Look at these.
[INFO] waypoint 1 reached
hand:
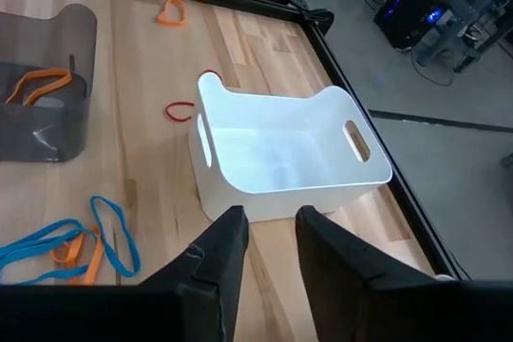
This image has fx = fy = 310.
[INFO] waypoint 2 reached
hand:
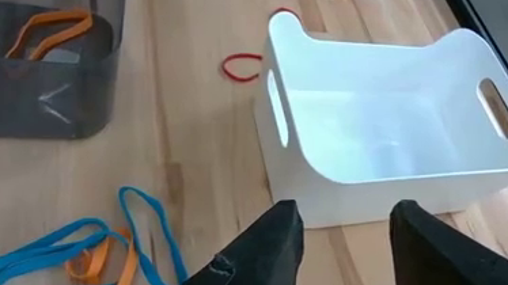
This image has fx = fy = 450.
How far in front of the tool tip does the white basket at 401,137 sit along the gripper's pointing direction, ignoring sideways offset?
27.0 centimeters

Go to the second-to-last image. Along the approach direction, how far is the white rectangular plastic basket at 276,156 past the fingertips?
27.1 centimeters

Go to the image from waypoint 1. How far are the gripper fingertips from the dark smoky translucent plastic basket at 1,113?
22.1 centimeters

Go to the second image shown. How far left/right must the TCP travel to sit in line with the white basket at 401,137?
right 6.6 centimeters

